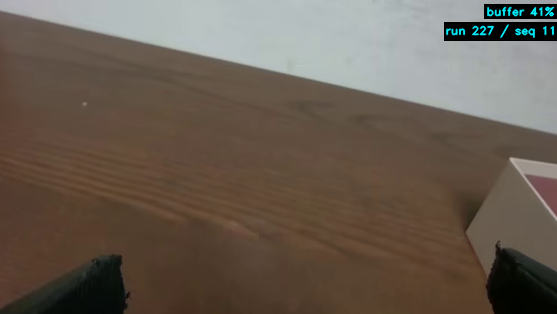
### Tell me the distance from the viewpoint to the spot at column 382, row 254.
About 13.0 inches.

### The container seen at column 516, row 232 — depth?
About 11.3 inches.

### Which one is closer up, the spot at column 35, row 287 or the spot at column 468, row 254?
The spot at column 35, row 287.

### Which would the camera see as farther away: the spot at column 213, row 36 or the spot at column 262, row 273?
The spot at column 213, row 36.

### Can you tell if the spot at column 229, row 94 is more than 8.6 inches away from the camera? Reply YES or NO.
YES.

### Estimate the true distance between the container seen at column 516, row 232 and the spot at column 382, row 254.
About 4.2 inches.

